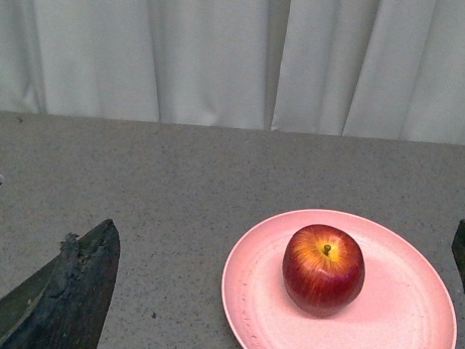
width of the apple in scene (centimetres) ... 7.6
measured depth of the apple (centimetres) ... 36.2
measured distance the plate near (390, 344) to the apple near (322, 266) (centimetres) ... 10.1
